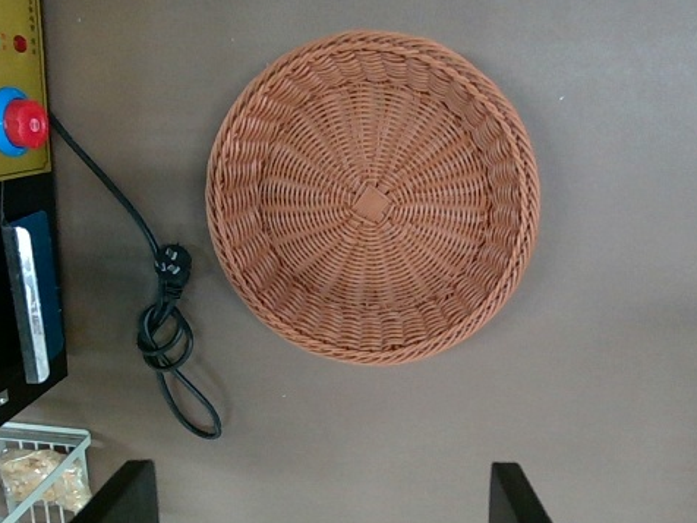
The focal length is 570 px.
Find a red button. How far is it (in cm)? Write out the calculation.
Position in the image: (24, 122)
Edges: (26, 98), (26, 150)
Apparent span = 150 - 98 = 52 px
Physical span ≈ 4.3 cm
Distance = focal length · physical span / apparent span = 570 · 4.3 / 52 = 47.1 cm
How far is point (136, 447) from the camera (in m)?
0.668
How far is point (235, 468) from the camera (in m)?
0.663
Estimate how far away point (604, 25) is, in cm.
48.1
